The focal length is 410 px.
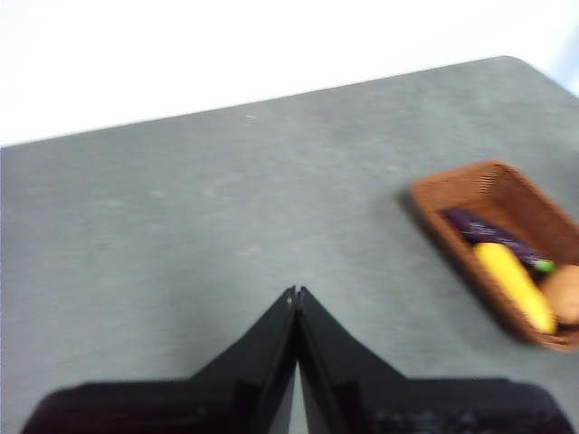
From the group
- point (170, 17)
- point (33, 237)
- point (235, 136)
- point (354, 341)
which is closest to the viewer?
point (354, 341)

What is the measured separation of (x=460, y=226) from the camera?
2.025ft

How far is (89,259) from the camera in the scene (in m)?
0.579

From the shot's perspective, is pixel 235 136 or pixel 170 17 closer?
pixel 170 17

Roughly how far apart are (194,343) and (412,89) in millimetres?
724

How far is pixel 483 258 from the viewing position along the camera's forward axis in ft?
1.833

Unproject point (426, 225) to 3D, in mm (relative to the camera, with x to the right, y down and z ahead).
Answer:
(208, 13, 658)

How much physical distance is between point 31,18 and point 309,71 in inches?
19.21

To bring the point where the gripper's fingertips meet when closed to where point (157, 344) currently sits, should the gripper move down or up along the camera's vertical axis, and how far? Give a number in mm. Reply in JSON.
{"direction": "down", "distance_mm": 127}

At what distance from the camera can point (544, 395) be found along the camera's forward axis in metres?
0.055

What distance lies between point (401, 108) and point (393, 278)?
1.439ft

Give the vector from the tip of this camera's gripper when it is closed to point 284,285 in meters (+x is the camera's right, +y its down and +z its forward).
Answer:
(-0.017, 0.067, 0.436)

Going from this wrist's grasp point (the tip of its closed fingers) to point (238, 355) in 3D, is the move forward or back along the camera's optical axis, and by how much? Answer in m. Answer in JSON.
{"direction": "back", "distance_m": 0.046}

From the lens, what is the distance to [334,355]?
0.087 metres

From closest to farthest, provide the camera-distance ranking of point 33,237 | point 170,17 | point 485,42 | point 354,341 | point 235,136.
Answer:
point 354,341
point 33,237
point 170,17
point 235,136
point 485,42

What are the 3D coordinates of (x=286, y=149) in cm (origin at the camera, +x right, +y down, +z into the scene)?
(-1.9, -12.7, 76.4)

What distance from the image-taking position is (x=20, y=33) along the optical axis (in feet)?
1.946

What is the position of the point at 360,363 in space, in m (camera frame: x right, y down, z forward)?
(0.013, 0.030, 0.084)

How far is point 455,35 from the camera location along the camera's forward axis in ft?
3.102

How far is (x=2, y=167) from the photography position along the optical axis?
0.688 meters

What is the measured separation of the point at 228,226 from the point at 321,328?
54.6cm

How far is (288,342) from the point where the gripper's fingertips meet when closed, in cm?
2.5

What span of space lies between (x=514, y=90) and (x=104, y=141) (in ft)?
2.908

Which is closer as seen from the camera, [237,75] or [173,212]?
[173,212]

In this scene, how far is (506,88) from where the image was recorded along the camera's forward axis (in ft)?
3.143

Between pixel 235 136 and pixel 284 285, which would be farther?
pixel 235 136

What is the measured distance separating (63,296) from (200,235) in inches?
7.59
